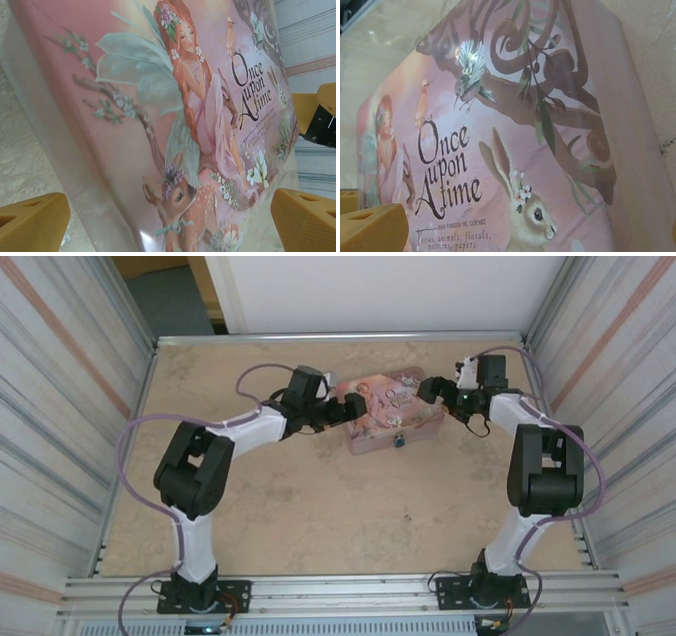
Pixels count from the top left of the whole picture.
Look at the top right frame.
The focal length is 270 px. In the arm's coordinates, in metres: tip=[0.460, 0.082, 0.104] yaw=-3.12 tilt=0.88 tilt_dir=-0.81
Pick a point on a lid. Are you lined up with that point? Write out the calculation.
Lid: at (525, 129)
Where the gripper would land if lowered straight down: (548, 214)
Error right in the image ≈ -0.011 m
Error up in the image ≈ 0.032 m
Image right, in the arm's axes = (cos(yaw), sin(yaw)) = (cos(-3.12), sin(-3.12)) = (-1.000, -0.022)
Image up, in the arm's axes = (-sin(yaw), cos(yaw)) = (0.022, -1.000)
Move = error right × image right + error up × image up = -0.011 × (-1.000, -0.022) + 0.032 × (0.022, -1.000) = (0.012, -0.032) m
Goal = tip + move = (0.460, 0.082) + (0.012, -0.032) = (0.472, 0.050) m
Length of the move = √(0.012² + (-0.032)²) = 0.034 m
Lined up (within 0.02 m)? 0.034 ≥ 0.02, so no
